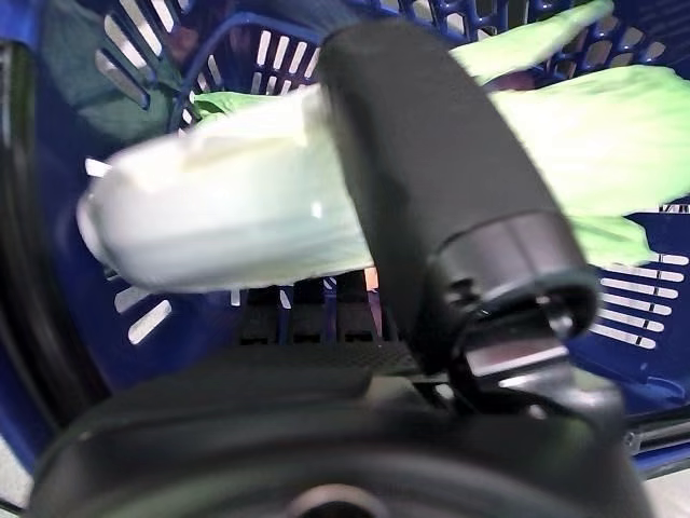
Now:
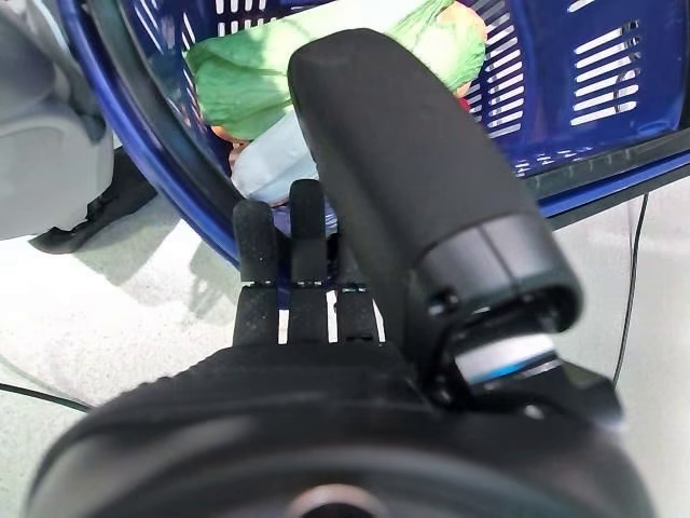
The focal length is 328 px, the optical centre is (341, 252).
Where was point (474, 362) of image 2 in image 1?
moved
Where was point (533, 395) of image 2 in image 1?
on the gripper
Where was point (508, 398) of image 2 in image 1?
on the gripper
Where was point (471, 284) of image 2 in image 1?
moved
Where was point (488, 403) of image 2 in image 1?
on the gripper
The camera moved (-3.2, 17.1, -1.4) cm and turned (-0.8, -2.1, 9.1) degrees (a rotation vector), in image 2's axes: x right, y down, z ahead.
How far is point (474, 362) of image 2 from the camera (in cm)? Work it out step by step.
Same point in image 1: it moved, so can't triangulate
Depth by eye ≈ 5.4 cm
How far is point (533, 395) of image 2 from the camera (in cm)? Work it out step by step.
Same point in image 1: it moves with the camera, so can't triangulate
Depth by eye ≈ 5.3 cm
